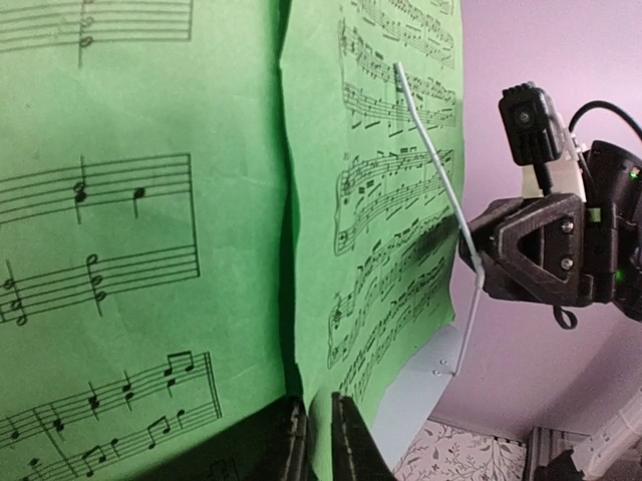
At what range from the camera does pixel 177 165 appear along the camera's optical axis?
0.057 metres

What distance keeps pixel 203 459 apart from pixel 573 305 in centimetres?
20.4

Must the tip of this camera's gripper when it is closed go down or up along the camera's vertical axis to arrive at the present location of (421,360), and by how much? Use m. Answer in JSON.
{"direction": "down", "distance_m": 0.036}

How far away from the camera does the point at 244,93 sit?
0.207ft

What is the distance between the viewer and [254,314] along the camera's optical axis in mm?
80

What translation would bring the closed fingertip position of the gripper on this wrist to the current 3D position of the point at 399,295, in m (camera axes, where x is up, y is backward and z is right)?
(0.020, -0.086, 0.044)

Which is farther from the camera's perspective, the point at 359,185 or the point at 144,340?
the point at 359,185

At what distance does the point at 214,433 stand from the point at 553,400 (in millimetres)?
769

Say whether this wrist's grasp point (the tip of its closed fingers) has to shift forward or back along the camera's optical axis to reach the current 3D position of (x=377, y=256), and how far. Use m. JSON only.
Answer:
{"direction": "forward", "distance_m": 0.048}

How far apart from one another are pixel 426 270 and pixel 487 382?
0.577 metres

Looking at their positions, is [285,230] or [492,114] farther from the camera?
[492,114]

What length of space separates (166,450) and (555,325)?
0.673 m

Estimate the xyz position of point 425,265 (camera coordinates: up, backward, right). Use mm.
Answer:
(-18, -207, 67)

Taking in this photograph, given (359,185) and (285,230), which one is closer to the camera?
(285,230)

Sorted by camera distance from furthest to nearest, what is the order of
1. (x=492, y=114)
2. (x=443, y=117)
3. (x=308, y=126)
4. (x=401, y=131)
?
1. (x=492, y=114)
2. (x=443, y=117)
3. (x=401, y=131)
4. (x=308, y=126)

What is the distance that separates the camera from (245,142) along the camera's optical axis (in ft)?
0.217

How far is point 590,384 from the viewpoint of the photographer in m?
0.507

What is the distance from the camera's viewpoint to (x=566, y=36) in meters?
0.401

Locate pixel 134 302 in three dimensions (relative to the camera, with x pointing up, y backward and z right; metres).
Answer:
(-0.012, -0.058, -0.035)

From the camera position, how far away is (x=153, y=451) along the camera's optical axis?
0.066m

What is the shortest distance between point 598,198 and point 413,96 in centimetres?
18.5

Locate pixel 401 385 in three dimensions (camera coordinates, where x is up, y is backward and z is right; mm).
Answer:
(-96, -201, 54)

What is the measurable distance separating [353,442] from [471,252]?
118 mm

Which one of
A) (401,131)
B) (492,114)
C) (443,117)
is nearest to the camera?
(401,131)

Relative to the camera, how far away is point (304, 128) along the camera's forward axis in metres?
0.077

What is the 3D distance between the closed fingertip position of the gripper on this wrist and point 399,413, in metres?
0.111

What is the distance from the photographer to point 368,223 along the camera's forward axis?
125 millimetres
